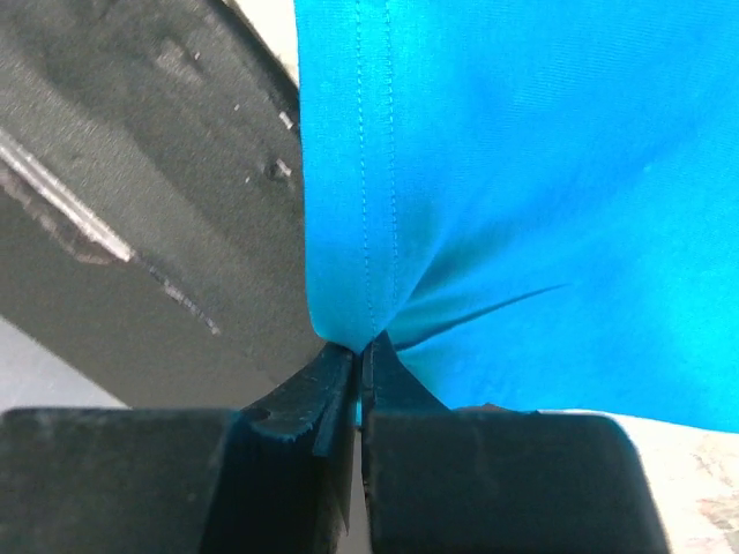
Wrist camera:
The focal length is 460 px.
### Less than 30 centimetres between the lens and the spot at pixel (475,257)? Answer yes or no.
yes

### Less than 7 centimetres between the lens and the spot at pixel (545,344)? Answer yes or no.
no

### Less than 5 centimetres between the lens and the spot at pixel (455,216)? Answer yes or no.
no

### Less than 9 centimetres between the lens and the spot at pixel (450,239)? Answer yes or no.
no

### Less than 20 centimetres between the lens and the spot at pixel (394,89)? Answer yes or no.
yes

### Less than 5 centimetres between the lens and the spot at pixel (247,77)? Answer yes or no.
no

